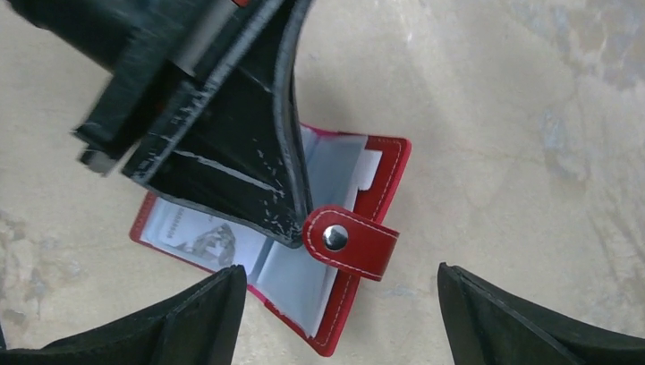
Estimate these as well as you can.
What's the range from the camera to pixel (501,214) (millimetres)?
around 224 millimetres
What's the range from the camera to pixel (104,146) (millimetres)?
around 133 millimetres
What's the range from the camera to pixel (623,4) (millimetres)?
around 231 millimetres
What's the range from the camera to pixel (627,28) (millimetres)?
around 229 millimetres
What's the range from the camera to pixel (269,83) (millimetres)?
around 139 millimetres
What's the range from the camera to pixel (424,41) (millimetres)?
around 240 millimetres
